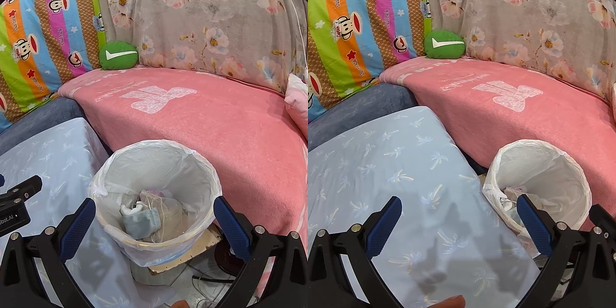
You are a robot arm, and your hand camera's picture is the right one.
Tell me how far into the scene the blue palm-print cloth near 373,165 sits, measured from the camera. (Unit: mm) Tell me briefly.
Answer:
The blue palm-print cloth near 373,165 is at a depth of 310 mm.
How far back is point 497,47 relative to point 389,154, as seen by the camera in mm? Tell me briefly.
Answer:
Point 497,47 is more remote from the camera than point 389,154 by 498 mm.
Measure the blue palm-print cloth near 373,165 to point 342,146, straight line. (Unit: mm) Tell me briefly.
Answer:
The 3D distance between the blue palm-print cloth near 373,165 and point 342,146 comes to 196 mm.
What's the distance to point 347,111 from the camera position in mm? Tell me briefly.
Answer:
Point 347,111 has a depth from the camera of 582 mm.
